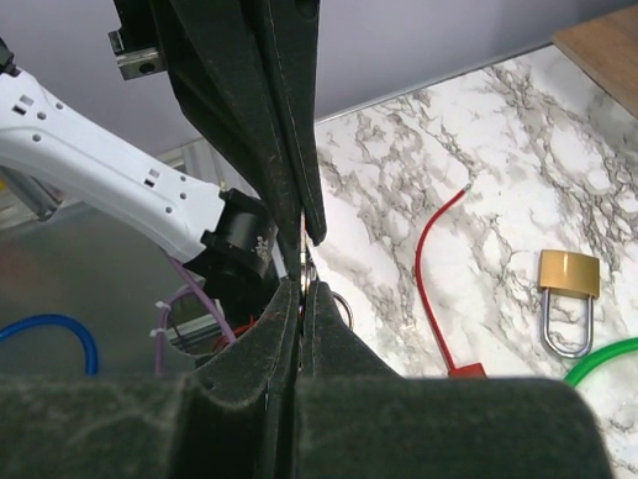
How wide is the brass padlock at [568, 273] from the gripper's point of view? (Unit: cm)
Roughly 4.9 centimeters.

what depth is the brass padlock at [568, 273] at
(Unit: cm)
The depth is 49.1 centimeters.

What's the overall length of the brass padlock at [568, 273]? (Unit: cm)
close to 10.8 centimeters

